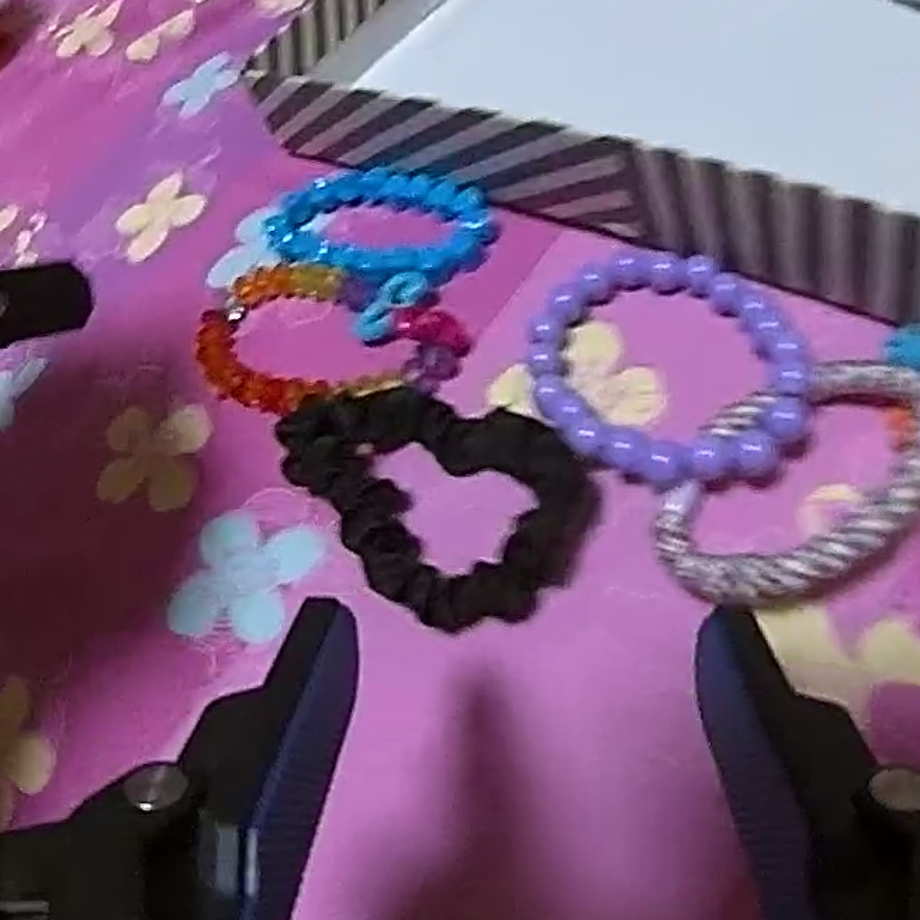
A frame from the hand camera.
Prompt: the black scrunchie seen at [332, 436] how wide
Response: 4.9 cm

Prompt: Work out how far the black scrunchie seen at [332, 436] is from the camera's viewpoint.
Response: 20.1 cm

